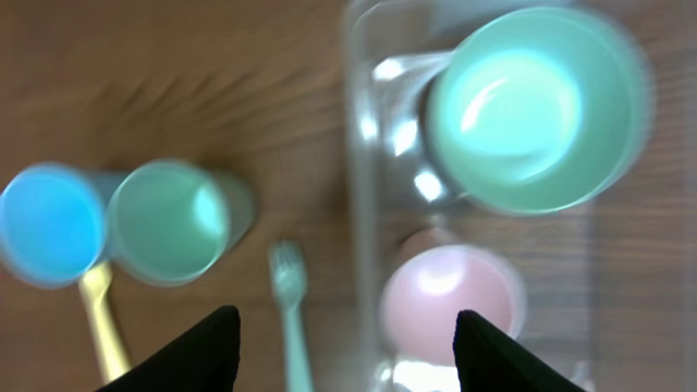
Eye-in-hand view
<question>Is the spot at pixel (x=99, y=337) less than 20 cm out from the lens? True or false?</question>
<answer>False.</answer>
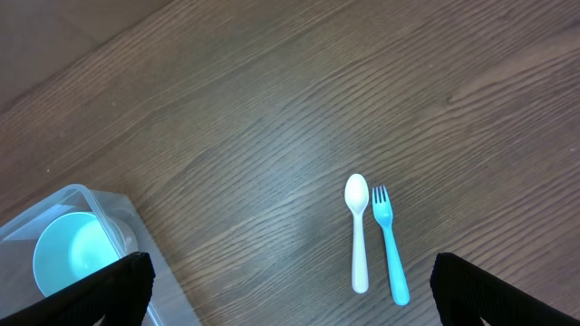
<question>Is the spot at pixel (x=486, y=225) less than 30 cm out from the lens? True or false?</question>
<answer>False.</answer>
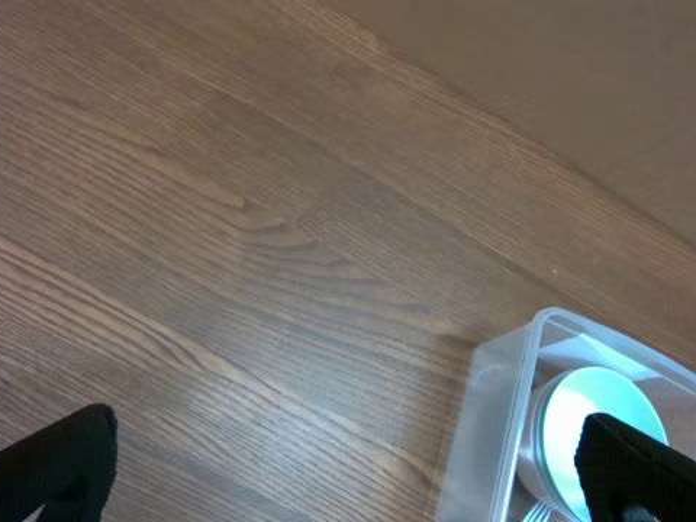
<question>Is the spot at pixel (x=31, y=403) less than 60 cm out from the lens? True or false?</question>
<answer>True.</answer>
